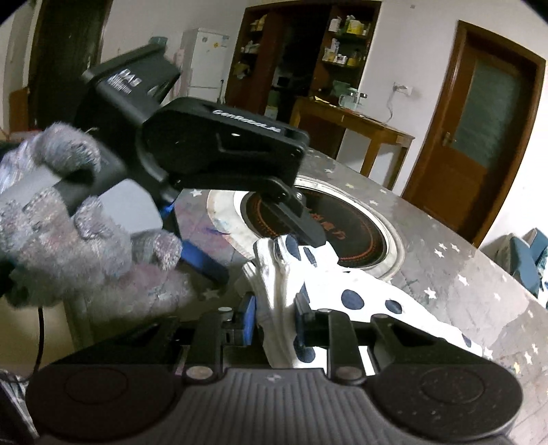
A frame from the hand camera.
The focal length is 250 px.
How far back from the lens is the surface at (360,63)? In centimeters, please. About 203 centimeters.
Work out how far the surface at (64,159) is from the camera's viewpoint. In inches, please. About 3 inches.
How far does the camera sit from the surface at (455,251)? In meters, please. About 0.43 meters.
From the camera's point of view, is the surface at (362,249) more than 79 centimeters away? No.
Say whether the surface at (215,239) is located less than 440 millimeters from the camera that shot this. Yes.
